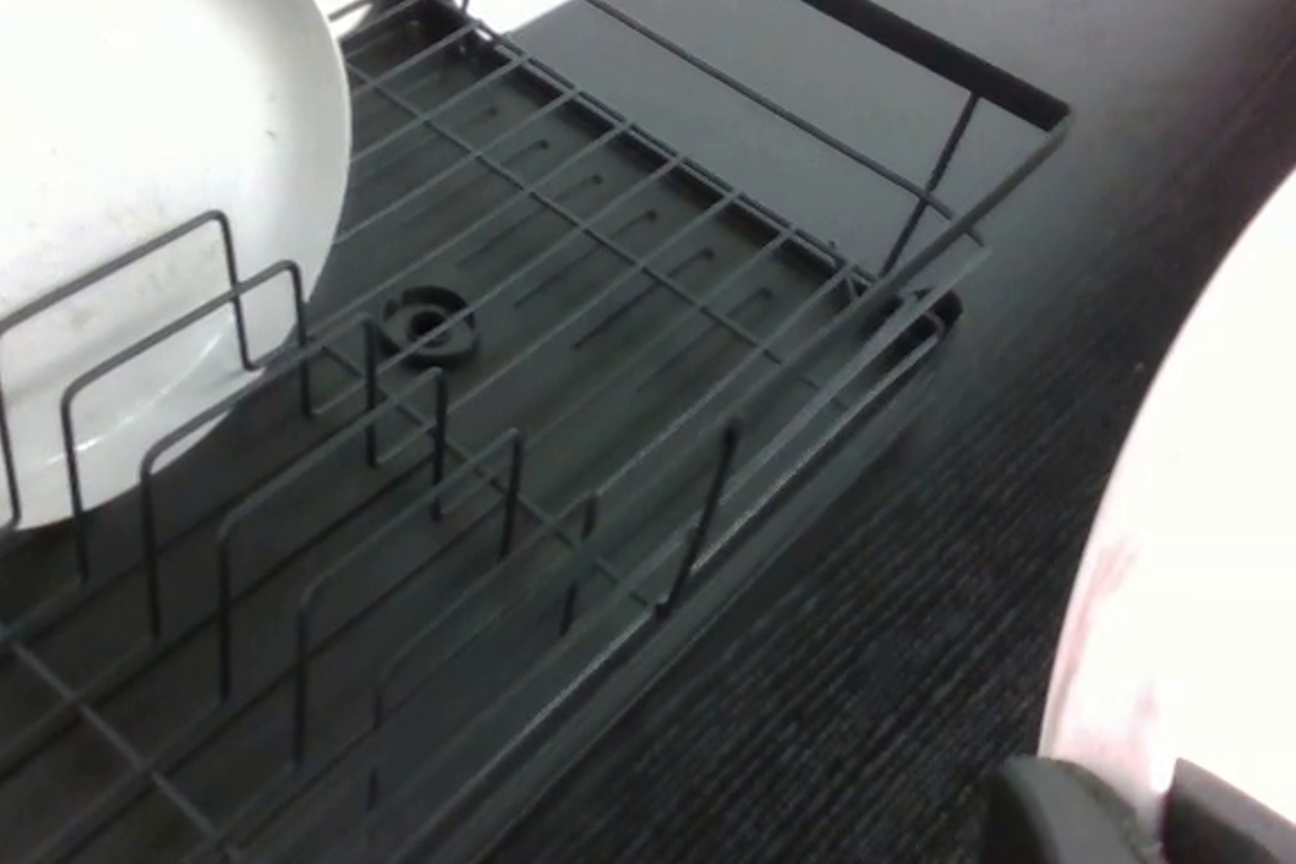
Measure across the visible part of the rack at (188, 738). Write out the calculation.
Actual span ≈ 21.6 cm
Edge pixels: (166, 235), (633, 702)
Span in pixels = √((633 − 166)² + (702 − 235)²) = 660 px
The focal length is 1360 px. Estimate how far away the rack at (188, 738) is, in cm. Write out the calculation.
Distance from the camera = focal length × actual span ÷ span in pixels = 1360 × 21.6 ÷ 660 = 44.5 cm
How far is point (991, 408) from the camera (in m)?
0.573
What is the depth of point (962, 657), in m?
0.493
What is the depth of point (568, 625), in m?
0.464
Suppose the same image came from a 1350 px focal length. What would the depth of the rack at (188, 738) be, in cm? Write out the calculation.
Distance from the camera = focal length × actual span ÷ span in pixels = 1350 × 21.6 ÷ 660 = 44.2 cm
